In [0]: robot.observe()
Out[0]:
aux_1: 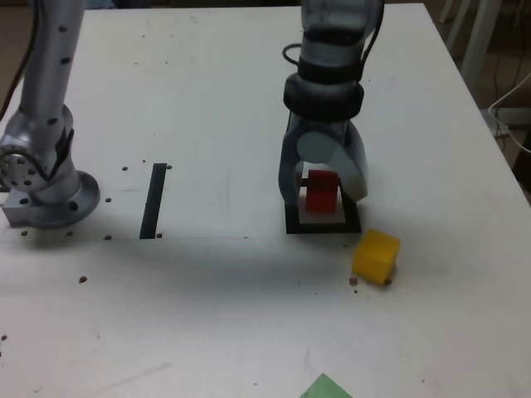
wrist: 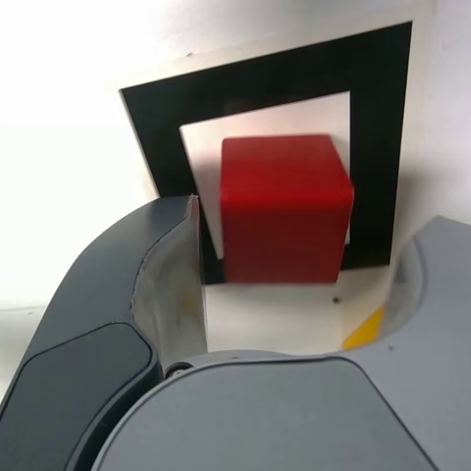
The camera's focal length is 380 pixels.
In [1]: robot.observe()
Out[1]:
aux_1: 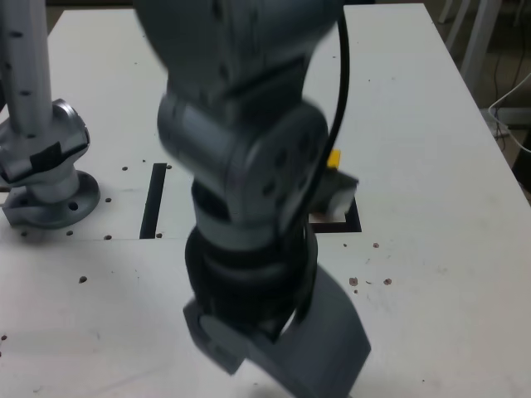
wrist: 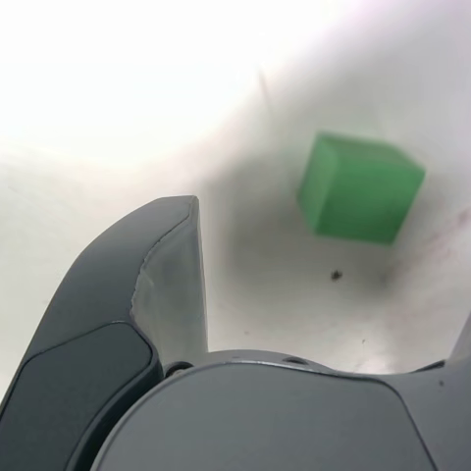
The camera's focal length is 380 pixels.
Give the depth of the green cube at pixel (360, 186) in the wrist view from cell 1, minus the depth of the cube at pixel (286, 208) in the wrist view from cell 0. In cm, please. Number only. 6
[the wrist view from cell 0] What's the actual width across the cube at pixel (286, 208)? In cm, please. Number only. 4
